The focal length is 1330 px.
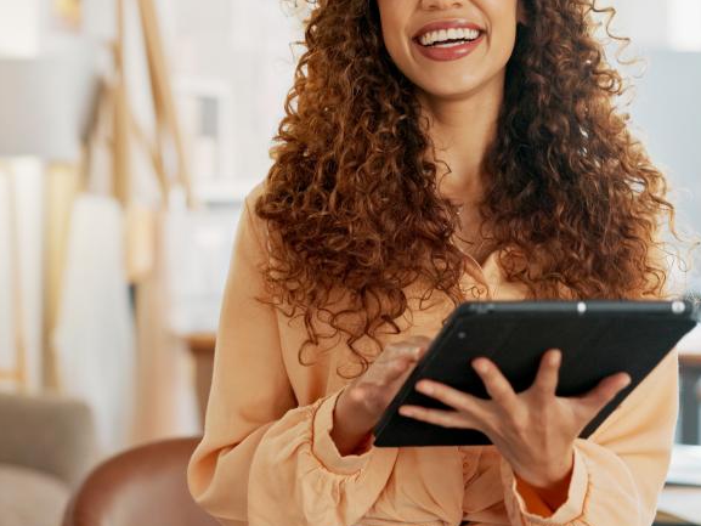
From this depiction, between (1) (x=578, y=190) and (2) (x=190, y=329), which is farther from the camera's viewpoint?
(2) (x=190, y=329)

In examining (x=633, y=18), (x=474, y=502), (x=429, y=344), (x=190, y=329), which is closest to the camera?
(x=429, y=344)

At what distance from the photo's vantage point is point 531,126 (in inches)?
60.8

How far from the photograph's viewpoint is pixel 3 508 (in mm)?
3691

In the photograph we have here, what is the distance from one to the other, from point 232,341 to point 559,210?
39cm

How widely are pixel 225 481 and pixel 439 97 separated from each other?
1.64 ft

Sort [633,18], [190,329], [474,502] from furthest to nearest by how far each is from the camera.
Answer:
1. [633,18]
2. [190,329]
3. [474,502]

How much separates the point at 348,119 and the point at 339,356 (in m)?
0.29

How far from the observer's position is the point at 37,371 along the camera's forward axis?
16.5 feet

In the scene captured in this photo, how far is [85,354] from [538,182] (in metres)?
3.54

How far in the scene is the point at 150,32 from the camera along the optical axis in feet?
17.0

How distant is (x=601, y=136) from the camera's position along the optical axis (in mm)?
1595

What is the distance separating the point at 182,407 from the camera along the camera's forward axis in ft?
15.8

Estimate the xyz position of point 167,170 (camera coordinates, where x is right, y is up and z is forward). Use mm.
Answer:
(-727, 366, 5243)

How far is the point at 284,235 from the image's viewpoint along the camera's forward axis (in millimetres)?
1472

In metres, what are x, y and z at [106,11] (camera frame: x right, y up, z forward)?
(-0.98, 1.01, 5.29)

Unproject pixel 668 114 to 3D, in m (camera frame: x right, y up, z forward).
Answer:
(1.91, 0.89, 8.00)

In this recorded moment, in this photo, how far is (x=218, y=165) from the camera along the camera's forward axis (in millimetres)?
5596

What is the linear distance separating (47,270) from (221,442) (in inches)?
148

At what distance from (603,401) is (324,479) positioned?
1.00 ft

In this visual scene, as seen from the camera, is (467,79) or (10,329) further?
(10,329)

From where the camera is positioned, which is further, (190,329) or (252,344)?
(190,329)

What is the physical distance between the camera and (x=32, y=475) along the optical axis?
394 centimetres
